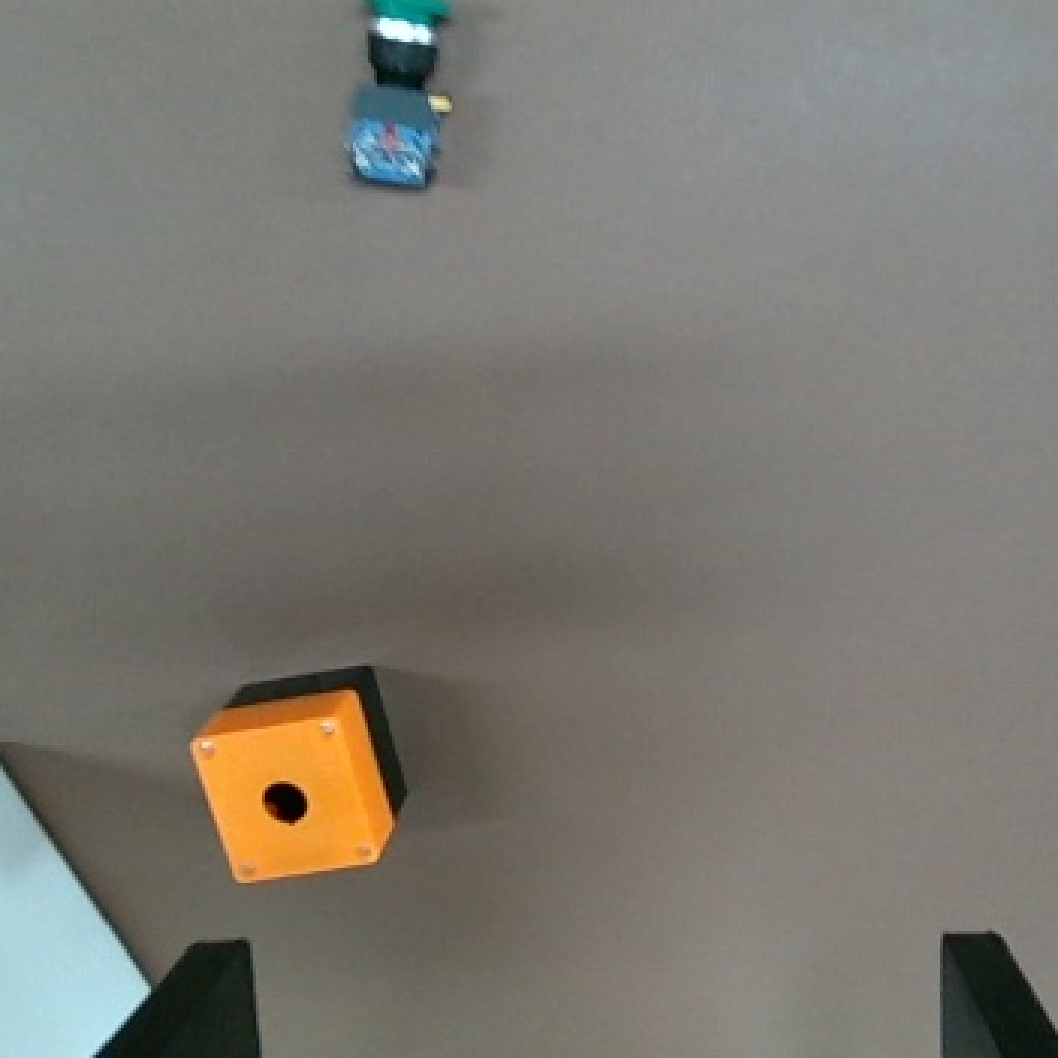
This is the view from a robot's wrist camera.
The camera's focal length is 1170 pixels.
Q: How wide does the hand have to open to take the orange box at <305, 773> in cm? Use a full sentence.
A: The orange box at <305, 773> has a width of 9.1 cm.
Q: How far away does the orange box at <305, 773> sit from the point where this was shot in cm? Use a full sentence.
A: The distance from the camera to the orange box at <305, 773> is 54.3 cm.
